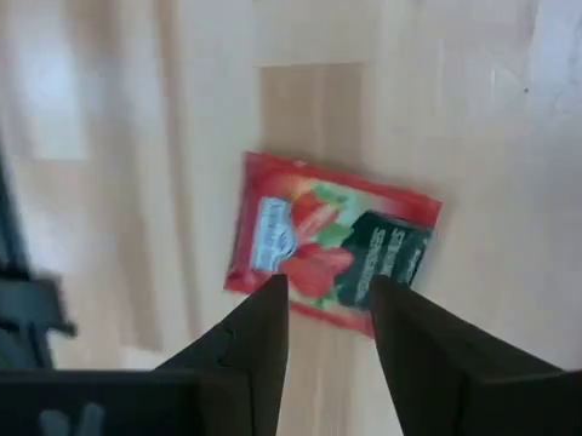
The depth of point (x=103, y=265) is 0.193 m.
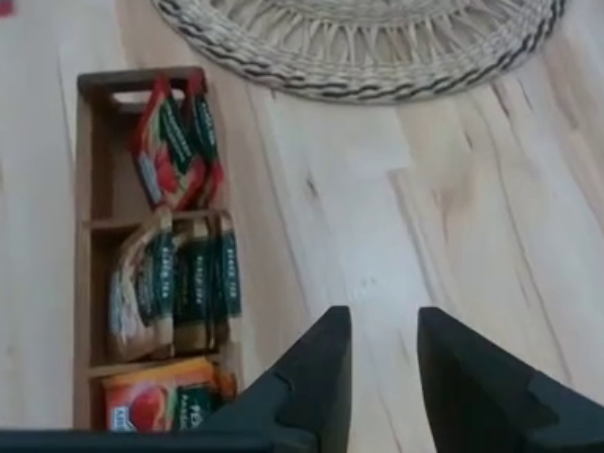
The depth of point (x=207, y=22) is 0.362 m.
